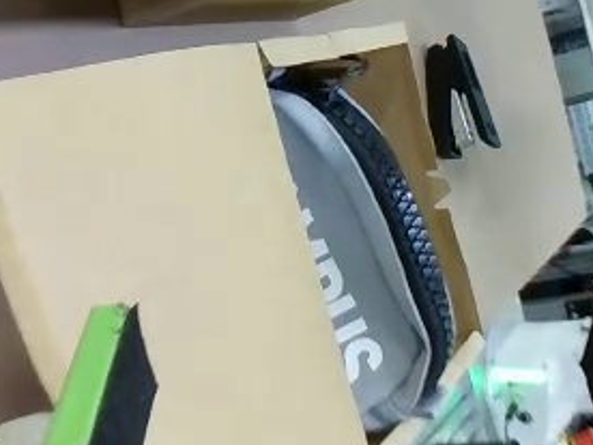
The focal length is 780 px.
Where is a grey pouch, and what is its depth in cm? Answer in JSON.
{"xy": [325, 233], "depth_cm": 41.2}
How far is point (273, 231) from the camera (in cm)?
35.6
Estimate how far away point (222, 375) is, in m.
0.29
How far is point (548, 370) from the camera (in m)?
1.00
